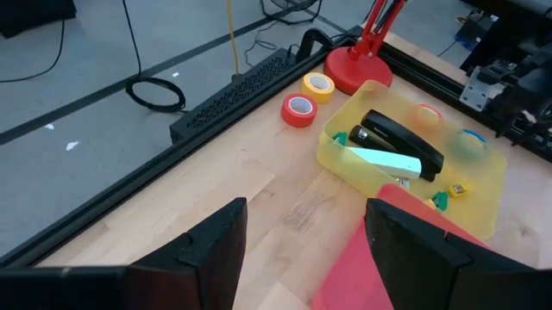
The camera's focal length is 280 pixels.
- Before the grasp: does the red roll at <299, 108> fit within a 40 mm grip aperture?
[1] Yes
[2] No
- 2
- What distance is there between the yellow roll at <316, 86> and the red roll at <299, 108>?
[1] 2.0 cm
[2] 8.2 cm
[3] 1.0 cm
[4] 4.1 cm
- 2
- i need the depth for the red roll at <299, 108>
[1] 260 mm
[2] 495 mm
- 2
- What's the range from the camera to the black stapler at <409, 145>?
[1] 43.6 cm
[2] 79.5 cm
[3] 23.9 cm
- 1
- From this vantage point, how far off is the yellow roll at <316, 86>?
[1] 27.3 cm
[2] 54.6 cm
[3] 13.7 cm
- 2
